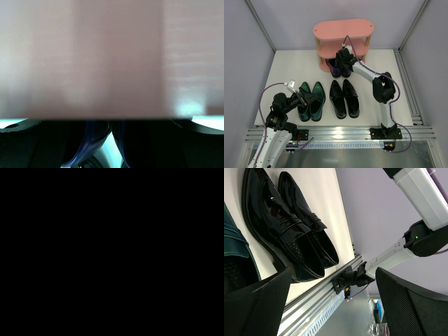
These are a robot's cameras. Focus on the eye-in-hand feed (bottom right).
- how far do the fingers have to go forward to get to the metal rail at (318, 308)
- 2.8 in ahead.
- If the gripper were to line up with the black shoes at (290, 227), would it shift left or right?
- I'd say left.
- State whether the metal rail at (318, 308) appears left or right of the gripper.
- My answer: left.
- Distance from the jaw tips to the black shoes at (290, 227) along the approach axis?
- Estimated 6.2 in.
